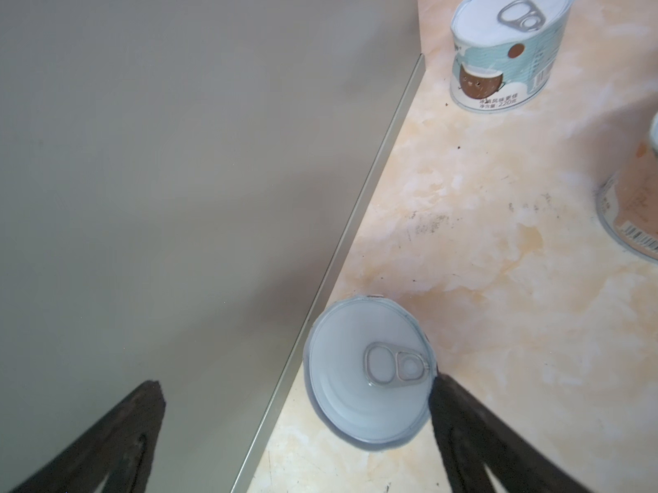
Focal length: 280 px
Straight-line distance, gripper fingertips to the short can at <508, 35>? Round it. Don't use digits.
Twenty-six centimetres
